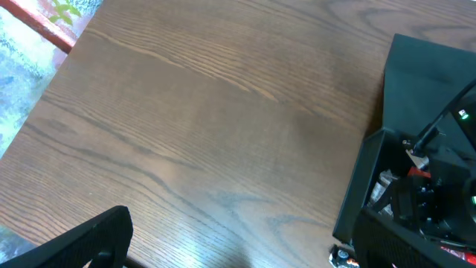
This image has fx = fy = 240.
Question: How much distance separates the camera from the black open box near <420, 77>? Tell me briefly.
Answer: Roughly 45.5 cm.

